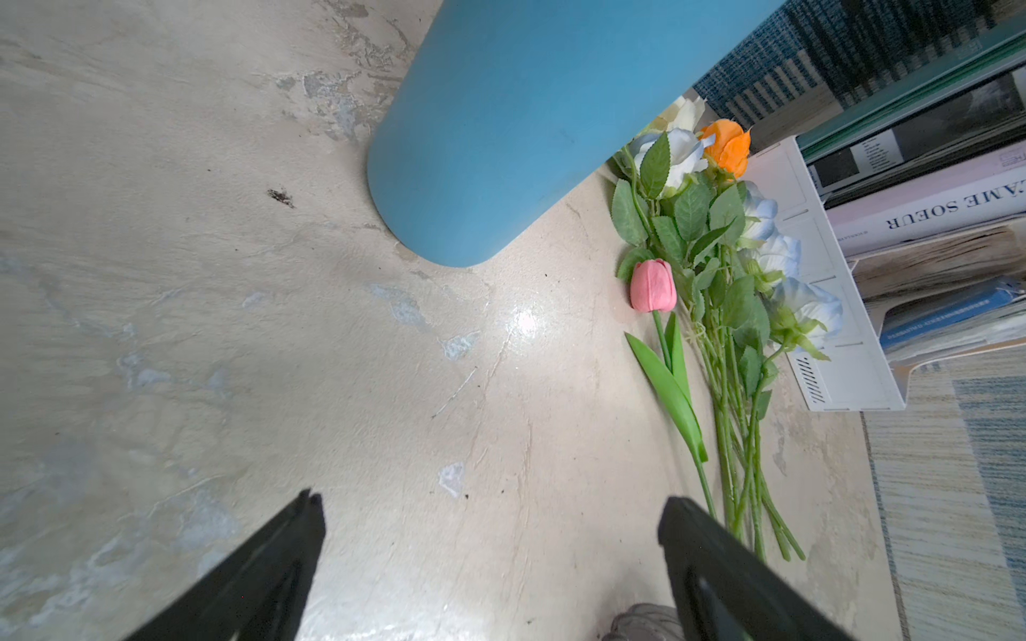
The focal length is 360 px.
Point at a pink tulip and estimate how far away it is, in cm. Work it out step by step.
Pixel: (653, 290)
Endpoints: (651, 260), (654, 310)
Apparent size = √((654 − 651)² + (310 − 260)²) = 50 px
True size ≈ 4.0 cm
Depth = focal length × true size ÷ apparent size = 360 × 4.0 ÷ 50 = 28.8 cm
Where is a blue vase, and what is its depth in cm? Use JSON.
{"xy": [536, 83], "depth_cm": 11.5}
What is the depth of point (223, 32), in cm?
18.6
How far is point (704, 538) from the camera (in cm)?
7.8
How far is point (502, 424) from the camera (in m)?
0.22
